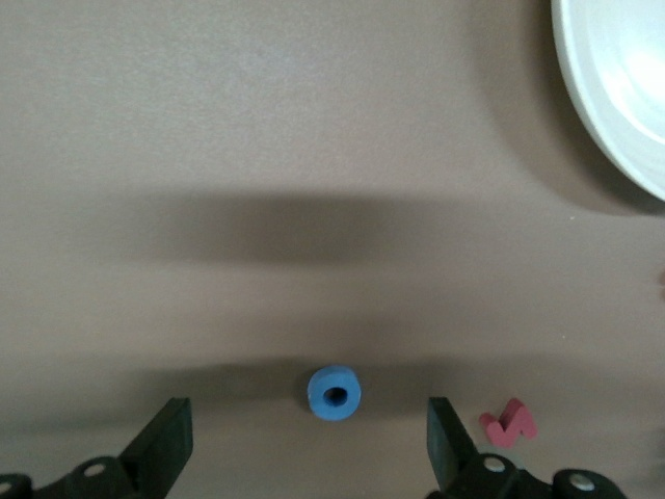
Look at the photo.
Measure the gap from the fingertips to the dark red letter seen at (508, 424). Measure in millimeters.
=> 111mm
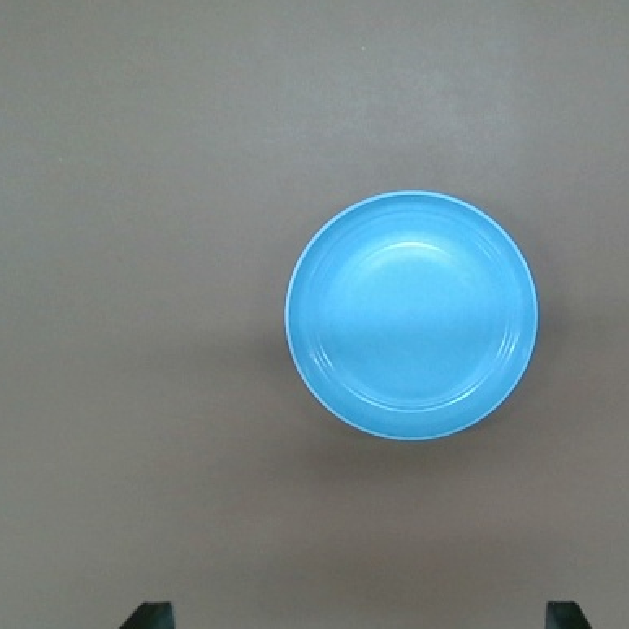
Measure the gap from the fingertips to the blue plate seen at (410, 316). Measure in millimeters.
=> 363mm
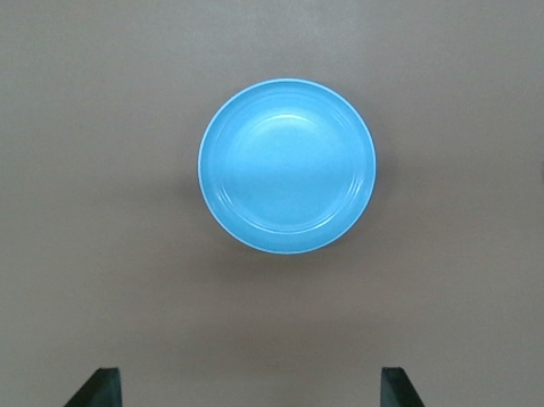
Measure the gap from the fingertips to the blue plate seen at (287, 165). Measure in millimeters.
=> 360mm
